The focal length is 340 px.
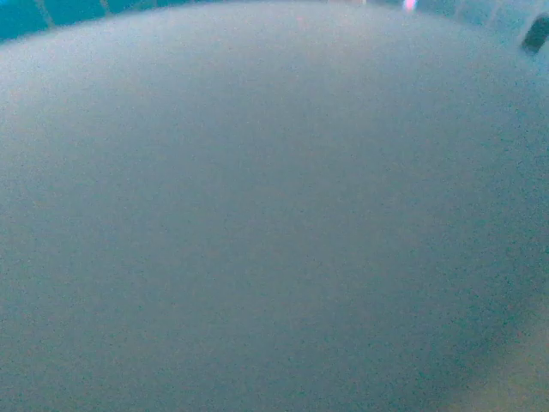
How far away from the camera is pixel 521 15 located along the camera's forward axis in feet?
1.21
